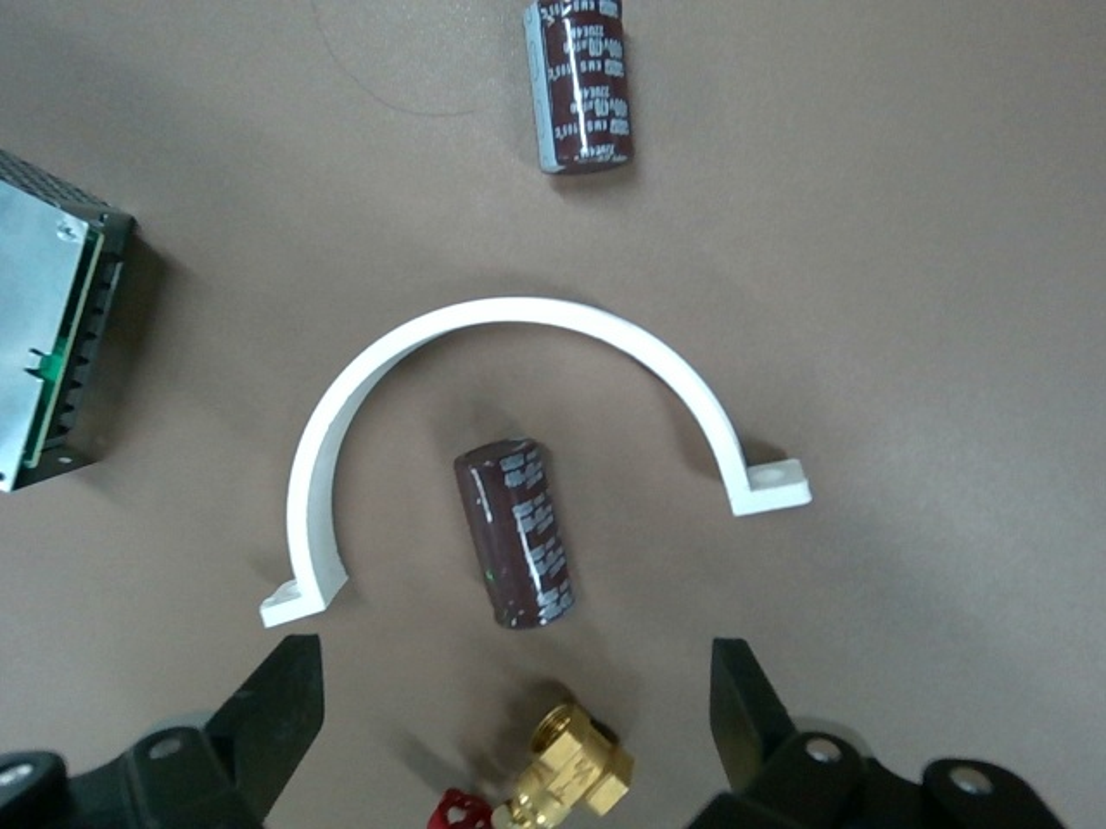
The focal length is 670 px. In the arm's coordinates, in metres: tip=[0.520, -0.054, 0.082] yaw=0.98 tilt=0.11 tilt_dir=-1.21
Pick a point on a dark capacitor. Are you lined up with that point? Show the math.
Dark capacitor: at (515, 532)
Where the gripper would land: (540, 572)
Offset right in the image ~ -0.007 m
Offset up in the image ~ 0.014 m
Image right, in the arm's axes = (cos(yaw), sin(yaw)) = (cos(0.98), sin(0.98)) = (0.557, 0.830)
Image up, in the arm's axes = (-sin(yaw), cos(yaw)) = (-0.830, 0.557)
Move = offset right * image right + offset up * image up = -0.007 * (0.557, 0.830) + 0.014 * (-0.830, 0.557) = (-0.016, 0.002) m
New position = tip + move = (0.520, -0.054) + (-0.016, 0.002) = (0.504, -0.052) m
Distance to move = sqrt((-0.016)**2 + 0.002**2) = 0.016 m
Lined up (within 0.02 m)? 0.016 < 0.02, so yes
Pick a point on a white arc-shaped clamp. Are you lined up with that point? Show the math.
White arc-shaped clamp: at (519, 311)
Where the gripper would land: (540, 572)
Offset right in the image ~ -0.004 m
Offset up in the image ~ 0.087 m
Image right, in the arm's axes = (cos(yaw), sin(yaw)) = (cos(0.98), sin(0.98)) = (0.557, 0.830)
Image up, in the arm's axes = (-sin(yaw), cos(yaw)) = (-0.830, 0.557)
Move = offset right * image right + offset up * image up = -0.004 * (0.557, 0.830) + 0.087 * (-0.830, 0.557) = (-0.074, 0.045) m
New position = tip + move = (0.520, -0.054) + (-0.074, 0.045) = (0.446, -0.009) m
Distance to move = sqrt((-0.074)**2 + 0.045**2) = 0.087 m
Lined up (within 0.02 m)? 0.087 >= 0.02, so no
